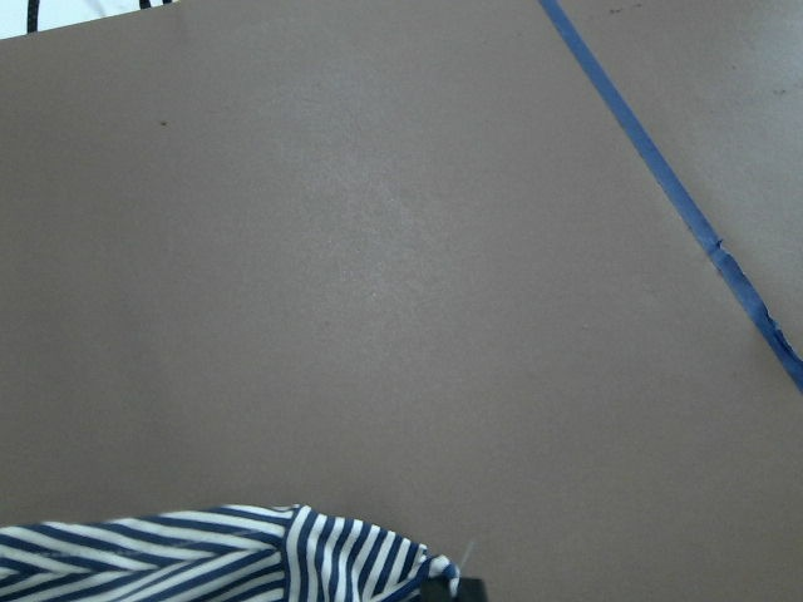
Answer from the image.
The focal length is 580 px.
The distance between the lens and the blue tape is 256 millimeters.
